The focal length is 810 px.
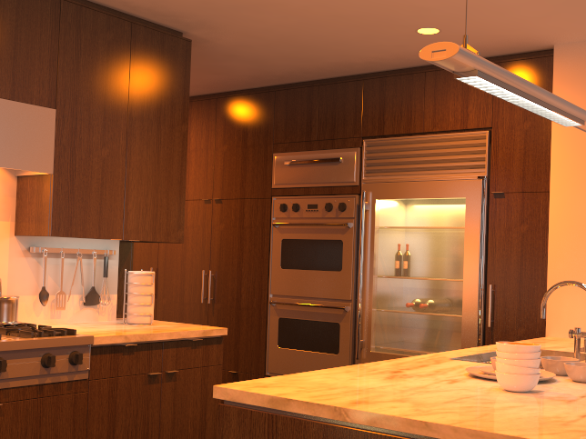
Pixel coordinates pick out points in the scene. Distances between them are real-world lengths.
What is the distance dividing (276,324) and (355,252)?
0.86 meters

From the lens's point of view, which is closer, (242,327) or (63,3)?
(63,3)

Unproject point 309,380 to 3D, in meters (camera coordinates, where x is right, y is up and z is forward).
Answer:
(0.05, -0.52, 2.58)

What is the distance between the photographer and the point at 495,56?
16.2ft

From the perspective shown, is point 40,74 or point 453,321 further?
point 453,321

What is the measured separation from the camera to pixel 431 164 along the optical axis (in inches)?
202

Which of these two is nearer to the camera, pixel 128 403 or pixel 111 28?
pixel 128 403

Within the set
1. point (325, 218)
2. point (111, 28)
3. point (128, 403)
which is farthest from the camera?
point (325, 218)

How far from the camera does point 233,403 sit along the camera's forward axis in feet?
7.81

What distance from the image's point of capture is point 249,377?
5959 mm

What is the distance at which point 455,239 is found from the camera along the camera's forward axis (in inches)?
196

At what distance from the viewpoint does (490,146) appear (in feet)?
17.2

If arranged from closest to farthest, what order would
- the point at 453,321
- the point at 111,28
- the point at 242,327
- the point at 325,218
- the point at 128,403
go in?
the point at 128,403 < the point at 111,28 < the point at 453,321 < the point at 325,218 < the point at 242,327

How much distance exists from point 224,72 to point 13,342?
284 centimetres

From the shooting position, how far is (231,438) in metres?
2.36

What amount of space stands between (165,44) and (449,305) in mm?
2302

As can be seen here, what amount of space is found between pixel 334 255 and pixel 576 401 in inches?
129

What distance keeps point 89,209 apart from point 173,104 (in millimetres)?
831

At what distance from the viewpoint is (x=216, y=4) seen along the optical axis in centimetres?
418

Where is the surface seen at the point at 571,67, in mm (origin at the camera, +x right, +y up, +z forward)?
(1583, 862, 4551)

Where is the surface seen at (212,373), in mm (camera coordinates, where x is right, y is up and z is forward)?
(-434, -831, 4353)

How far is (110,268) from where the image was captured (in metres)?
4.63

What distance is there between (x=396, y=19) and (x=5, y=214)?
7.38 ft
